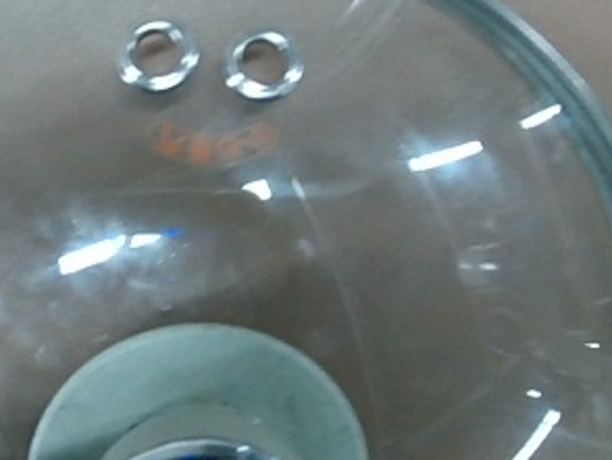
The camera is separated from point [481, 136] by 19.6 centimetres.
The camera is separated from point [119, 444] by 14.6 centimetres.
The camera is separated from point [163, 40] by 18.0 centimetres.
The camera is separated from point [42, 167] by 18.1 centimetres.
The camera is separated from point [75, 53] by 17.7 centimetres.
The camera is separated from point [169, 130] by 18.4 centimetres.
